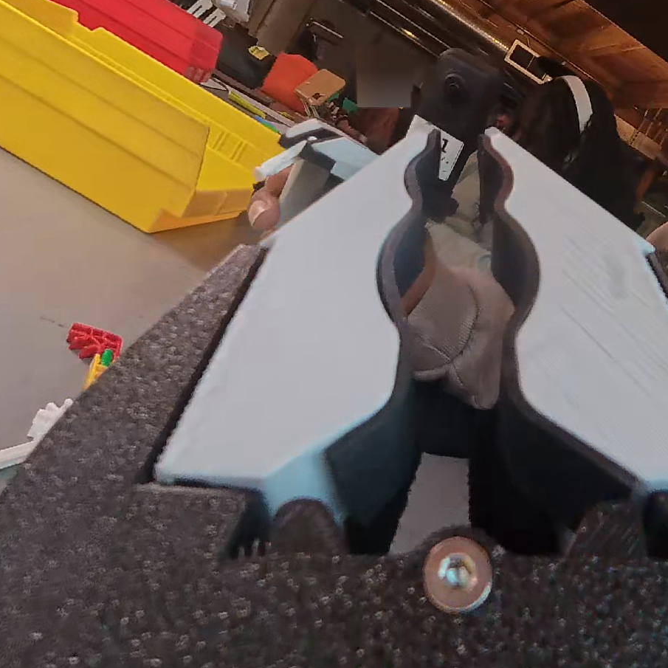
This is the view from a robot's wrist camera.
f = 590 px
Prompt: Work out how far the point at <297, 399> is from the red connector at <93, 336>.
Response: 286 millimeters.

Prompt: How far is the point at <319, 474> from where the picture was taken?
Response: 72 millimeters.

Prompt: hey which is further back, the point at <328, 204> or the red connector at <93, 336>
Response: The red connector at <93, 336>.

Prompt: Need depth of the point at <445, 352> from the camera.
Response: 436 millimeters.

Prompt: the depth at the point at <297, 399>?
Response: 78 millimeters.

